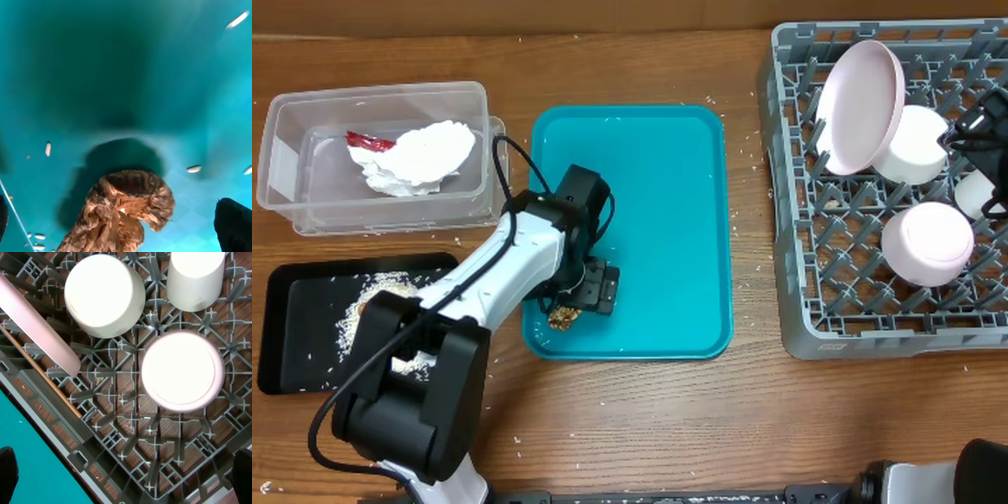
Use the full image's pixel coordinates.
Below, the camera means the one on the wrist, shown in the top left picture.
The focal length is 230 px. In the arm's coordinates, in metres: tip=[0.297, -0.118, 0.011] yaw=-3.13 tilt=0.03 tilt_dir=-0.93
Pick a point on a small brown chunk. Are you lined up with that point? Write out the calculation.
Small brown chunk: at (129, 199)
Going straight down, the gripper lands at: (109, 204)
Error right in the image: about 0.008 m
Error up in the image: about 0.000 m
Image right, in the arm's axes = (cos(yaw), sin(yaw)) = (cos(-3.13), sin(-3.13)) = (-1.000, -0.012)
Image up, in the arm's axes = (-sin(yaw), cos(yaw)) = (0.012, -1.000)
Move = error right * image right + error up * image up = 0.008 * (-1.000, -0.012) + 0.000 * (0.012, -1.000) = (-0.008, 0.000) m
Target = tip + move = (0.297, -0.118) + (-0.008, 0.000) = (0.289, -0.118) m
Distance to move = sqrt((-0.008)^2 + 0.000^2) = 0.008 m
Lined up (within 0.02 m)? 0.008 < 0.02, so yes
